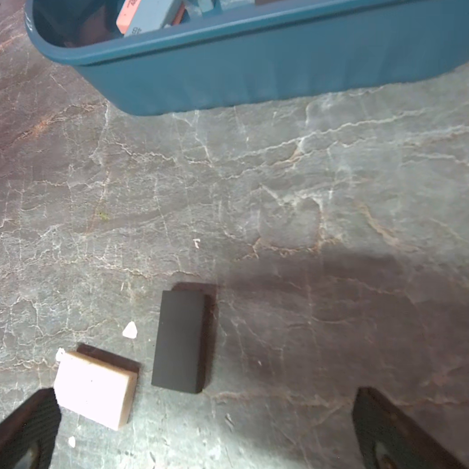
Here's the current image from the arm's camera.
Splitting the photo into two halves along a vertical line through the gripper, is the white eraser at (95, 389) found in the right or left part?
(A) right (B) left
=> (B)
In the picture, if the white eraser at (95, 389) slid a little to the left, would the sideways gap between the white eraser at (95, 389) and the dark eraser at (179, 355) widen?
(A) no (B) yes
=> (B)
